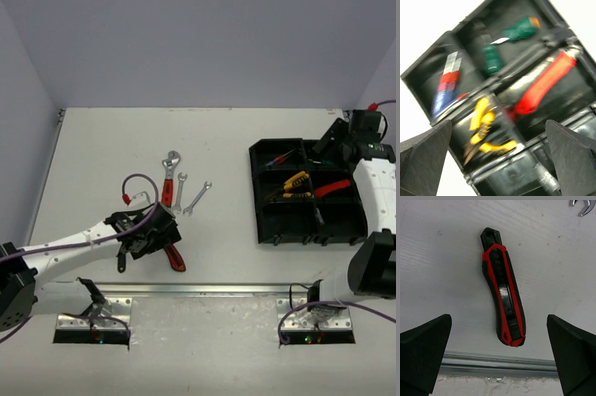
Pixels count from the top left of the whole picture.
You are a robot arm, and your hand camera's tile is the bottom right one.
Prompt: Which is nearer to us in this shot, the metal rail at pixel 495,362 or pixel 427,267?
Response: pixel 427,267

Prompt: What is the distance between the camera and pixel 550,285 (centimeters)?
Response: around 21.2cm

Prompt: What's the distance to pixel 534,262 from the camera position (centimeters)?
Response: around 19.4cm

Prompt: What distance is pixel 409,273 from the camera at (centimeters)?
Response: around 17.0cm

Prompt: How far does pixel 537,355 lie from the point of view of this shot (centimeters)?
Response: around 26.1cm

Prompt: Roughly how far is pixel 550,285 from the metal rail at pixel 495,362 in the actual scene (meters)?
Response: around 0.145m

